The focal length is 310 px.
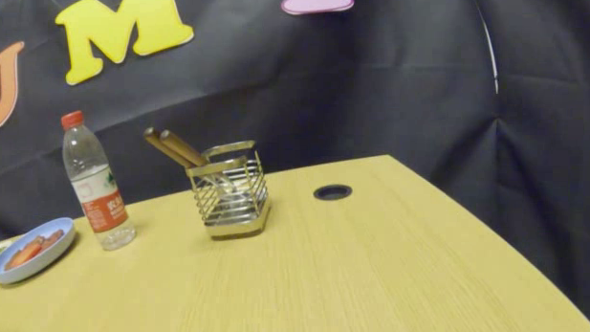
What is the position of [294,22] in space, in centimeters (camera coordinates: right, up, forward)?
(0.1, 40.7, 66.8)

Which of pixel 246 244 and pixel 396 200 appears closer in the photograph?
pixel 246 244

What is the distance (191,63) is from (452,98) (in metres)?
0.632

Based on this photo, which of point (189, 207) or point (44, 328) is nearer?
point (44, 328)

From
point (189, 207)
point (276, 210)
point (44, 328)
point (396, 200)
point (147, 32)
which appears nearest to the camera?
point (44, 328)

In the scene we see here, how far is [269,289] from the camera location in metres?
0.245

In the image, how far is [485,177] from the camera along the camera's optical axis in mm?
718

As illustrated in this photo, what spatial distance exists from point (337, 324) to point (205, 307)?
0.389 ft

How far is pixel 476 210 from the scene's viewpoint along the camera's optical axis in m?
0.745

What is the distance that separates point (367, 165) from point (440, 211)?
251mm

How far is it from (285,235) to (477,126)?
64.0 centimetres

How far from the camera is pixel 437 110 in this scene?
0.712 meters

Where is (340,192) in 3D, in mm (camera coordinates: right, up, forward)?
(68, -44, 452)

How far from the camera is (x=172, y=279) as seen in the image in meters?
0.287

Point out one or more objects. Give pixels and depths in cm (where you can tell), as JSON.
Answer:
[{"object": "blue plate", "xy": [34, 251]}, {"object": "wooden table", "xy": [391, 300], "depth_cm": 20.2}, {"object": "water bottle", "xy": [96, 181]}, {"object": "wire holder", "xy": [229, 195]}]

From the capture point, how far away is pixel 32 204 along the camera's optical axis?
2.172ft

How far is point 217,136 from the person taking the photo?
721mm

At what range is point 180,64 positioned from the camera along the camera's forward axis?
0.675 m
